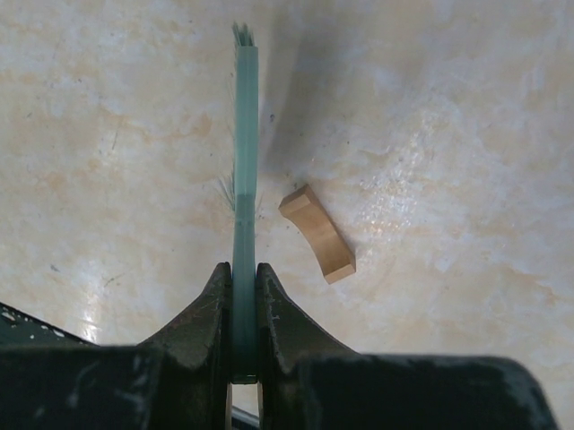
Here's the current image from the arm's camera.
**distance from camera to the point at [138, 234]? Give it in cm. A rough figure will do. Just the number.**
36

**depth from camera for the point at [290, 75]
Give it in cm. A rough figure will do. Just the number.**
29

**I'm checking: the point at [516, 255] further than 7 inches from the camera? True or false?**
True.

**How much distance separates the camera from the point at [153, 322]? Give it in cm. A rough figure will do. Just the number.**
39

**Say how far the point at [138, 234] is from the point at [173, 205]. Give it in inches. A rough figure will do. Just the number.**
2

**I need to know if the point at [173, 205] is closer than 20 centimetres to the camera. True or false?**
False.

